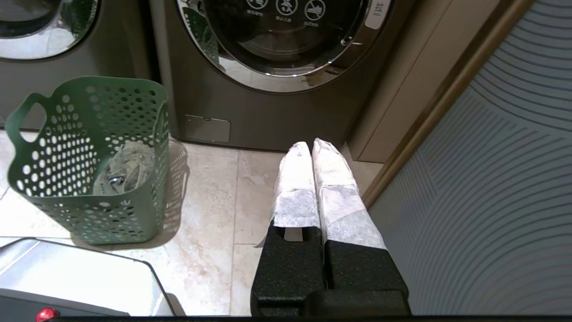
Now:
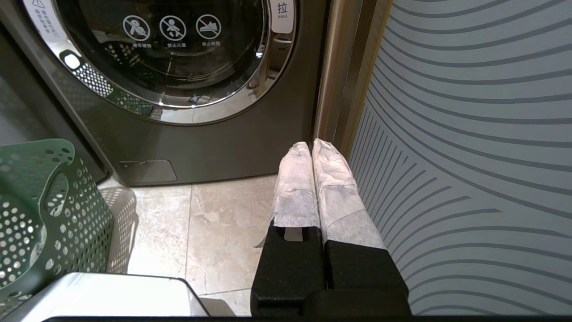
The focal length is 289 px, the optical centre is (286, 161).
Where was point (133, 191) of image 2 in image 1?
[184, 145]
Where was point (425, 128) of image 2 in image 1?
[544, 101]
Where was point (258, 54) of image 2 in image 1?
[342, 42]
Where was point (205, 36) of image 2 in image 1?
[309, 17]
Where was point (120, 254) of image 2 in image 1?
[174, 198]
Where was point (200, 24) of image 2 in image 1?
[309, 5]
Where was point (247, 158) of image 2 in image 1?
[297, 133]
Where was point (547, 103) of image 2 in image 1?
out of view
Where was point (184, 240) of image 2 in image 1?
[232, 196]
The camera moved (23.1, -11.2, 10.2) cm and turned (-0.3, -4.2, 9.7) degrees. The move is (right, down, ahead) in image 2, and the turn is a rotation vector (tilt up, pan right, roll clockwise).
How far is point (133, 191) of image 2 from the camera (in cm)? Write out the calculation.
In image 1: (184, 145)
Lens distortion: small
With the camera's turn undone = (184, 145) rotated by (0.3, 4.2, -9.7) degrees = (206, 159)
Parallax in x = 206 - 133 = 73 px
Pixels from centre = 206 - 286 = -80 px
Depth = (focal length × move right - pixels from centre × move ahead) / parallax = (289 × 23.1 - (-80) × 10.2) / 73 = (6675.9 - (-816)) / 73 = 7491.9 / 73 = 102.6 cm
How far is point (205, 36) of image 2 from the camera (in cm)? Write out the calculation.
In image 1: (309, 17)
Lens distortion: small
With the camera's turn undone = (309, 17) rotated by (0.3, 4.2, -9.7) degrees = (305, 11)
Parallax in x = 305 - 205 = 100 px
Pixels from centre = 305 - 286 = 19 px
Depth = (focal length × move right - pixels from centre × move ahead) / parallax = (289 × 23.1 - 19 × 10.2) / 100 = (6675.9 - 193.8) / 100 = 6482.1 / 100 = 64.8 cm
